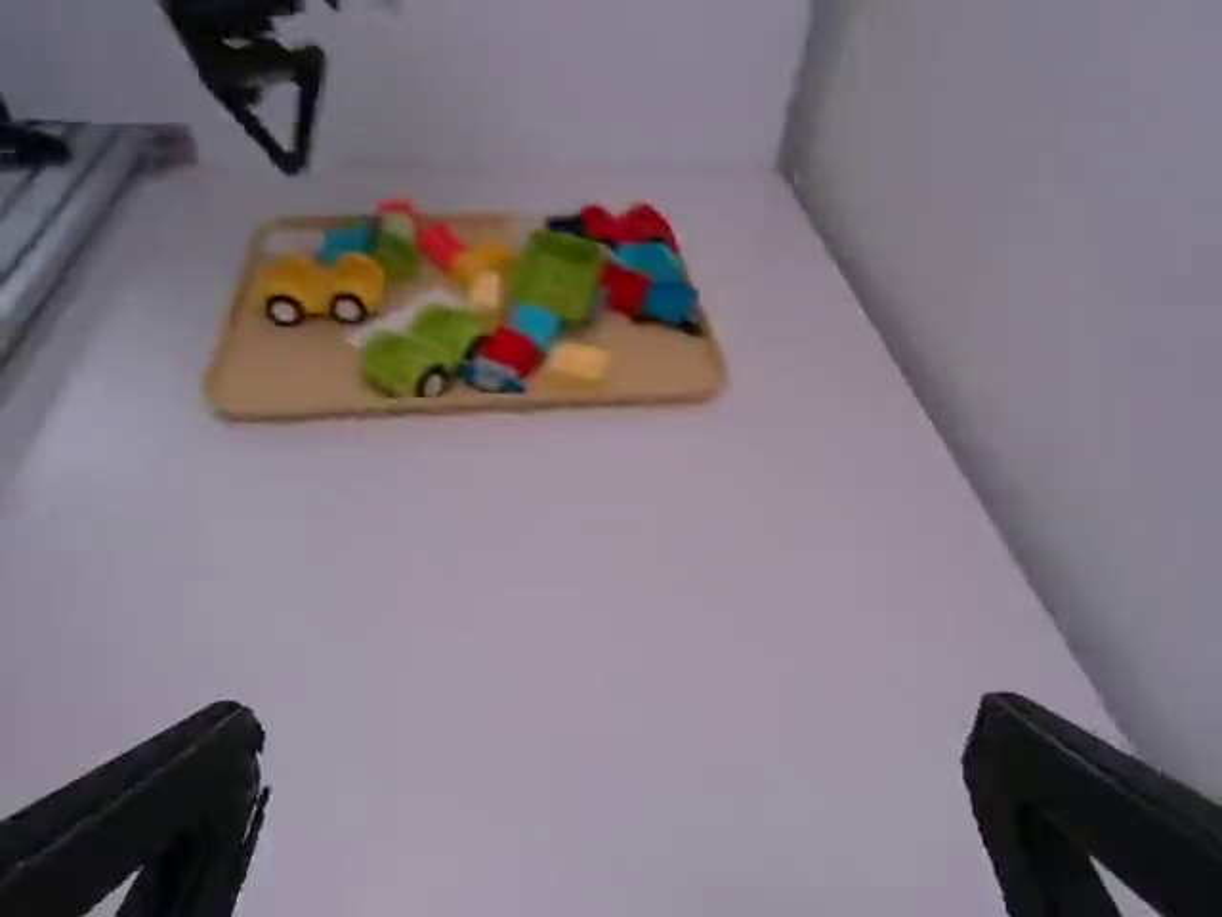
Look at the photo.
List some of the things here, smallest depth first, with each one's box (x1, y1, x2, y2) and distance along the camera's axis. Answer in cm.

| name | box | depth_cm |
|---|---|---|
| green toy car | [361, 306, 491, 397] | 52.7 |
| red toy block | [479, 325, 544, 378] | 54.7 |
| wooden tray | [204, 214, 726, 420] | 54.8 |
| yellow toy block | [544, 342, 611, 386] | 55.3 |
| blue toy block | [510, 304, 561, 352] | 57.0 |
| yellow toy car | [256, 252, 386, 327] | 57.6 |
| yellow toy block | [468, 271, 502, 311] | 58.1 |
| green toy block | [508, 229, 603, 325] | 59.6 |
| blue toy block | [643, 283, 697, 327] | 61.0 |
| red toy block | [601, 260, 651, 317] | 61.7 |
| blue toy block | [317, 220, 376, 266] | 62.9 |
| green toy block | [372, 231, 422, 283] | 63.2 |
| yellow toy block | [451, 241, 516, 287] | 64.0 |
| blue toy block | [617, 243, 689, 285] | 65.2 |
| red toy block | [416, 224, 466, 273] | 66.4 |
| red toy block | [580, 204, 621, 245] | 67.7 |
| red toy block | [619, 204, 678, 252] | 68.7 |

